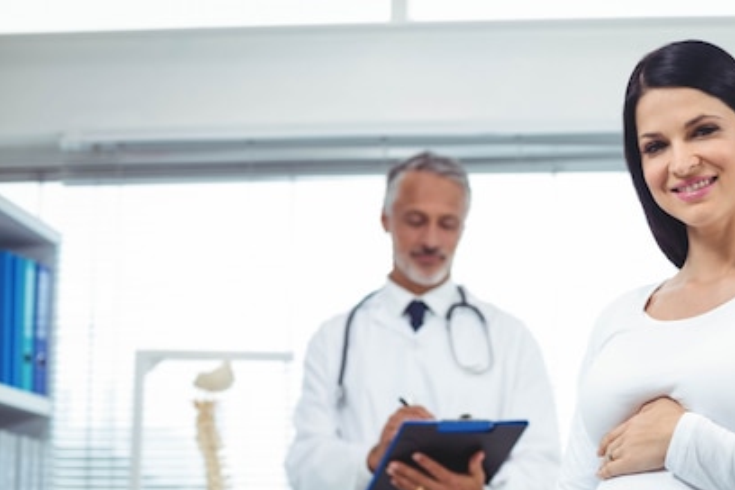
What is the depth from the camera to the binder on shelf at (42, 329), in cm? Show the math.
Opposite edges: (44, 264), (41, 394)
True size across the line of sight ≈ 33.2 cm
Apparent size = √((44 - 41)² + (394 - 264)²) = 130 px
Focal length ≈ 1290 px
Distance = focal length × true size / apparent size = 1290 × 33.2 / 130 = 329.4 cm
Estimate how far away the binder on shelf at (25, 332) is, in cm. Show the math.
Opposite edges: (26, 257), (23, 389)
True size across the line of sight ≈ 32.8 cm
Apparent size = √((26 - 23)² + (389 - 257)²) = 132 px
Distance = focal length × true size / apparent size = 1290 × 32.8 / 132 = 320.5 cm
